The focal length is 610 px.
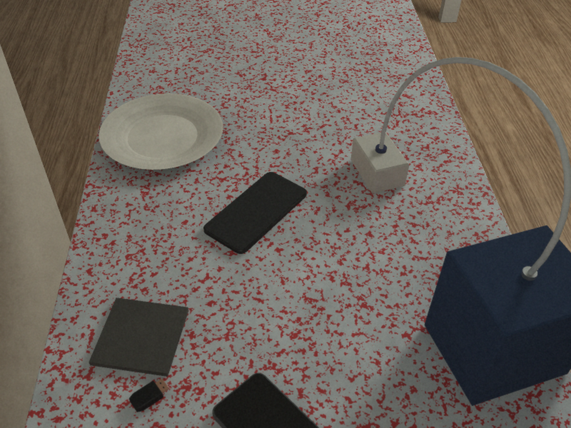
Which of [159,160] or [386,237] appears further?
[159,160]

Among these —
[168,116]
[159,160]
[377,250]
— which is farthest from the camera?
[168,116]

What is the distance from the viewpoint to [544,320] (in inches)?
22.17

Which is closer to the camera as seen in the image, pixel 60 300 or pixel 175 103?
pixel 60 300

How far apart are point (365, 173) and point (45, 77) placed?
7.164 ft

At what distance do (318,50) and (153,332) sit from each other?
2.167ft

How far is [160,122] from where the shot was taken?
0.976m

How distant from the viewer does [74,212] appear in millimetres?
2087

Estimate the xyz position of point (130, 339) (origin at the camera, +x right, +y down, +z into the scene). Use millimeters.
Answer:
(-175, 142, 691)

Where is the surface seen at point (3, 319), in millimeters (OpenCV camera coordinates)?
(-647, 241, 1405)

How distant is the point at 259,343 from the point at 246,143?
361mm

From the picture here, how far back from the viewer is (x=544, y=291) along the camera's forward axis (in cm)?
58.7

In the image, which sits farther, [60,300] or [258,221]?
[258,221]

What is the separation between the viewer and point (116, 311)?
2.355 ft

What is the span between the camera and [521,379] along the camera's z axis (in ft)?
2.096

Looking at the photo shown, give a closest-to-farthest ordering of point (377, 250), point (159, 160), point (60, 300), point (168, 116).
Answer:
point (60, 300) → point (377, 250) → point (159, 160) → point (168, 116)

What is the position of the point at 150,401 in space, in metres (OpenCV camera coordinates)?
(-0.140, 0.195, 0.637)

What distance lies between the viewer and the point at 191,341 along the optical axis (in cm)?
69.9

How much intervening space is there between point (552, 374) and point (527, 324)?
0.138 meters

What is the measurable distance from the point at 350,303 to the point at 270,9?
2.427ft

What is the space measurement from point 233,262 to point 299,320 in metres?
0.121

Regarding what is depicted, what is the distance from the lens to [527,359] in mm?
607

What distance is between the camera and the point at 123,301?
28.65 inches
